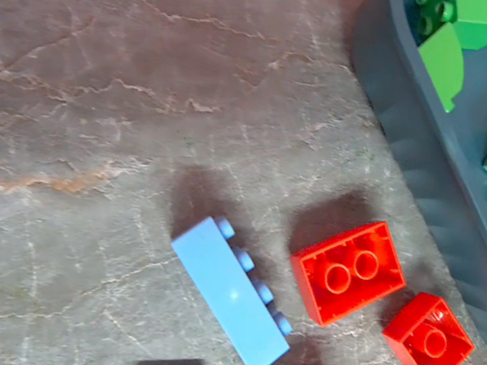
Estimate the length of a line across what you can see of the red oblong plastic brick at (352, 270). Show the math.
Real span ~ 5.1 cm
Endpoints: (301, 293), (395, 253)
Span in pixels = sqrt((395 - 301)**2 + (293 - 253)**2) = 102 px
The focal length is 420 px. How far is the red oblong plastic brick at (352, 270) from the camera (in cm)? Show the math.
Distance from the camera = focal length * real span / span in pixels = 420 * 5.1 / 102 = 21.0 cm
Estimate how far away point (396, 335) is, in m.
0.21
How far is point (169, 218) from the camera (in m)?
0.20
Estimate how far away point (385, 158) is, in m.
0.23
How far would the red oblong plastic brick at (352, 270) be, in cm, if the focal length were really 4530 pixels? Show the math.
Distance from the camera = focal length * real span / span in pixels = 4530 * 5.1 / 102 = 226.5 cm
